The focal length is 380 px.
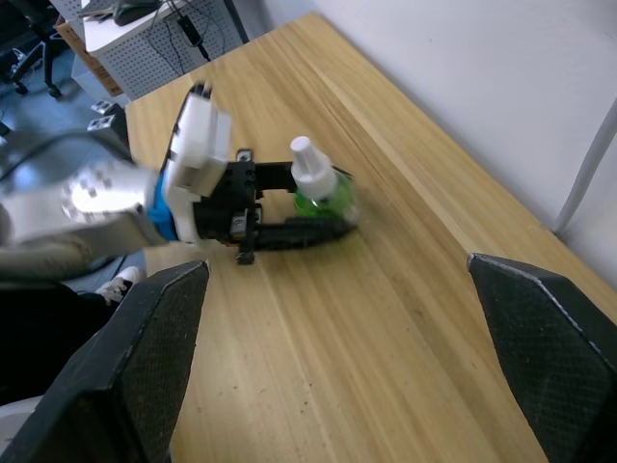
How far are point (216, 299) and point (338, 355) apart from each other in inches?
4.75

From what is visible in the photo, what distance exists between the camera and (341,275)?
0.305m

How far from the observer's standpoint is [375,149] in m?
0.373

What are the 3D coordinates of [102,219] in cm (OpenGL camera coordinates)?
(-14.9, 0.8, -27.0)

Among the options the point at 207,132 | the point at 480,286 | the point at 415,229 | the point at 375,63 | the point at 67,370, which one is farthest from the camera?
the point at 375,63

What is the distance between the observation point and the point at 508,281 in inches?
3.33

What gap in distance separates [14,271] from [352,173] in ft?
0.942

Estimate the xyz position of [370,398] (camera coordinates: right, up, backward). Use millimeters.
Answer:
(42, -114, -252)

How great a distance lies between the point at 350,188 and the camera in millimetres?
325

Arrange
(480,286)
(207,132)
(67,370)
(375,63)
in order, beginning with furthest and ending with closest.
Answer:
(375,63) > (207,132) > (480,286) > (67,370)

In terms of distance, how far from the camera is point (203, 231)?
0.283 m

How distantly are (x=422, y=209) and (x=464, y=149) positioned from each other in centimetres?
10.4

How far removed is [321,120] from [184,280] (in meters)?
0.368

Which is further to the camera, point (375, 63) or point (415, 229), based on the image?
point (375, 63)

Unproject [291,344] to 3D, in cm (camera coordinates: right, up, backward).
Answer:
(-1.2, -8.8, -28.6)

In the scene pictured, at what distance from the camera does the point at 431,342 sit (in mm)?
259

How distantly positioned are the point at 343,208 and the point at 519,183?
6.14 inches

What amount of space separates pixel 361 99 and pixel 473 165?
158mm

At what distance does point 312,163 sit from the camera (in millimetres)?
291

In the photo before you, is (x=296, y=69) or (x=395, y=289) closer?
(x=395, y=289)

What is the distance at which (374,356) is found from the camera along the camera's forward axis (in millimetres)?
266

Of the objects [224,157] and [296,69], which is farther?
[296,69]

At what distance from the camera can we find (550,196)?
29.5 centimetres
